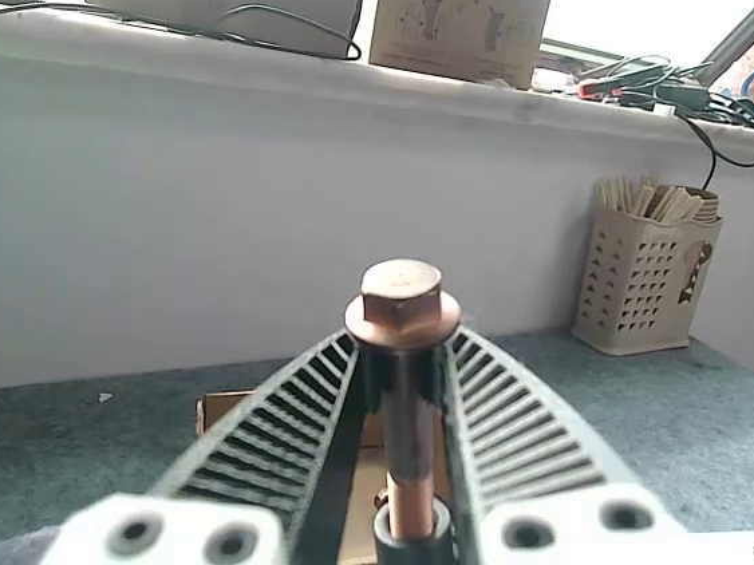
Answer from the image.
- For the perforated beige container near x=646, y=269, is its width over 300 millimetres? Reply YES or NO.
- NO
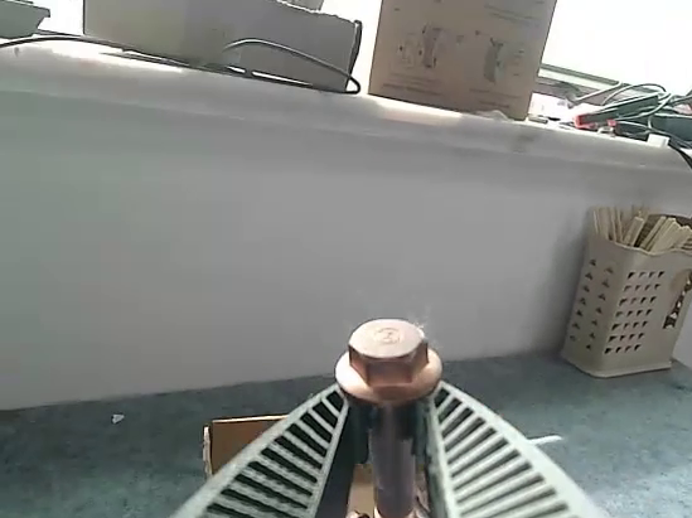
- For the beige perforated basket near x=634, y=295, is its width over 200 millimetres? Reply YES or NO.
- NO
